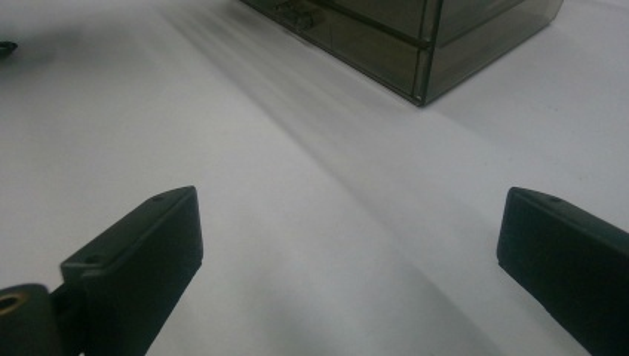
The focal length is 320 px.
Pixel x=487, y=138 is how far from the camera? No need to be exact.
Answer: 16cm.
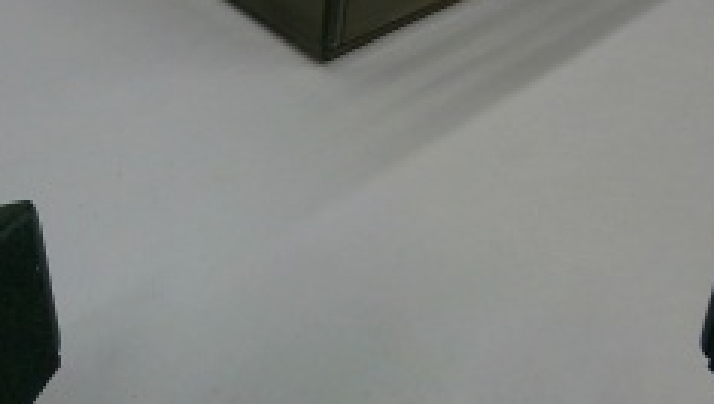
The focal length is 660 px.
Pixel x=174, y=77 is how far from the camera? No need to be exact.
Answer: 21cm.
